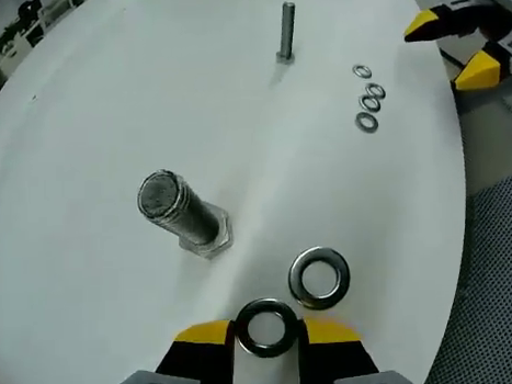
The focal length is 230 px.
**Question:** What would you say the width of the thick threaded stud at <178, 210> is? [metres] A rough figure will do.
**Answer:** About 0.02 m

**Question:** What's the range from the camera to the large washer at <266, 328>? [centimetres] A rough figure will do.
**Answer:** About 12 cm

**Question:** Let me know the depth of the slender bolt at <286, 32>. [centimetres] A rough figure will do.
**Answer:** About 14 cm

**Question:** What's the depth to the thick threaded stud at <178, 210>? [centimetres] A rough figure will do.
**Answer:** About 8 cm

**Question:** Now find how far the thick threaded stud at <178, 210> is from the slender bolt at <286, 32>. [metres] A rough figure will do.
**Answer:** About 0.17 m

